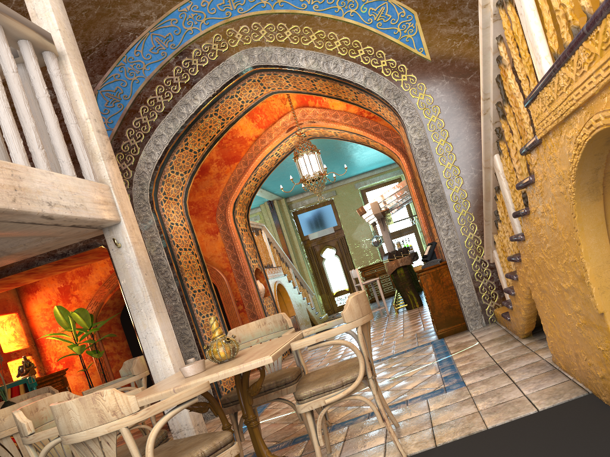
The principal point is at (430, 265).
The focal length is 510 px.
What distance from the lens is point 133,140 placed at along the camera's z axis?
6.86m

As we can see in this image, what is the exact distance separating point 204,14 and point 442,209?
4195mm

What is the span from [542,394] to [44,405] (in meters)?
3.48

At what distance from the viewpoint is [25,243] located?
4.57 m

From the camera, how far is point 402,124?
7155mm

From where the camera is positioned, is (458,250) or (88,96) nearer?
(88,96)

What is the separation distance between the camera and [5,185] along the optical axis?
3.48m

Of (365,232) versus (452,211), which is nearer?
(452,211)

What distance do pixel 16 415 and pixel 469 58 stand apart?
628 centimetres

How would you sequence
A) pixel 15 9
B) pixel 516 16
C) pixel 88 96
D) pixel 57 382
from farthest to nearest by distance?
pixel 57 382, pixel 15 9, pixel 88 96, pixel 516 16

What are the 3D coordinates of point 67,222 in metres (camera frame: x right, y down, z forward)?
(-3.00, -0.35, 4.22)

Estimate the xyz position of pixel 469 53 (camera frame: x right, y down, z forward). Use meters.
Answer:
(0.53, -2.95, 7.07)

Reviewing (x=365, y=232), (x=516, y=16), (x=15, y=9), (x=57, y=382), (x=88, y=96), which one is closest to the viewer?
(x=516, y=16)

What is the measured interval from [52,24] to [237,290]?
6.07 m

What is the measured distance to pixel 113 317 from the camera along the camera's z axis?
10.6 metres

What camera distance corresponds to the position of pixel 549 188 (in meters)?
3.10

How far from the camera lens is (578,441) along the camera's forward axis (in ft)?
9.65

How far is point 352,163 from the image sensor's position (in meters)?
15.6

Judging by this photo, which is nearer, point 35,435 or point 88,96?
point 35,435

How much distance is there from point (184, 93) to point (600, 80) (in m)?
6.53

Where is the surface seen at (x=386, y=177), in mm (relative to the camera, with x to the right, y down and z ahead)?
(-1479, -3099, 17892)

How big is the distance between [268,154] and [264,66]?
3486 mm

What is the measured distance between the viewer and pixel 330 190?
58.6 feet
